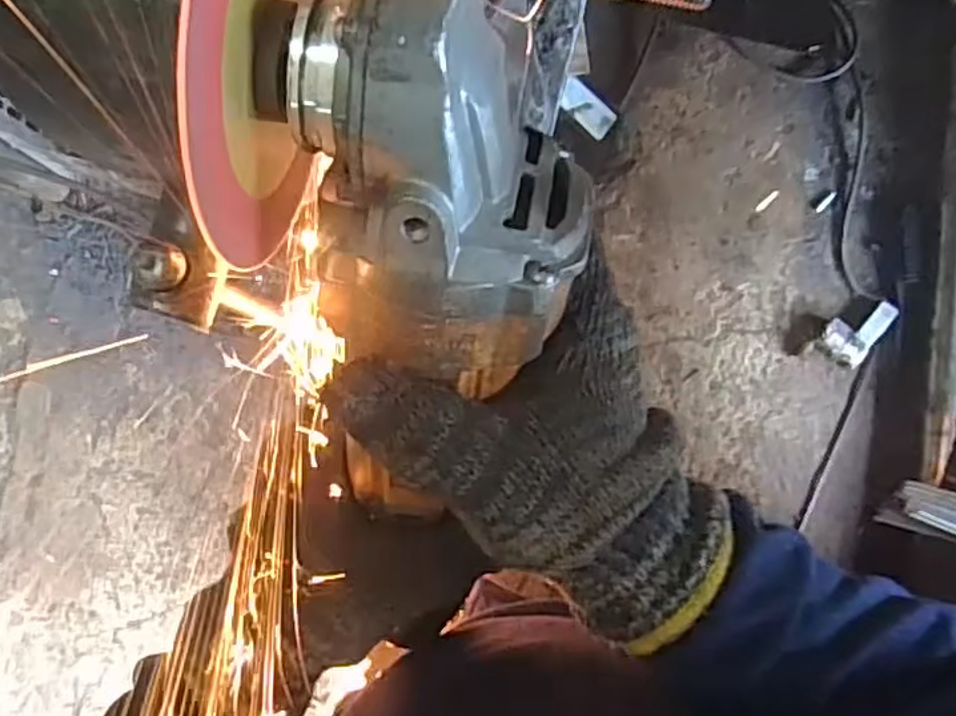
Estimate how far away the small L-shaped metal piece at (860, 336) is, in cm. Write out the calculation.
Endpoints: (885, 299), (834, 362)
True size ≈ 12.8 cm
Size in the image = sqrt((885 - 834)^2 + (362 - 299)^2) = 81 px
Focal length ≈ 780 px
Depth = focal length * true size / size in the image = 780 * 12.8 / 81 = 123.3 cm
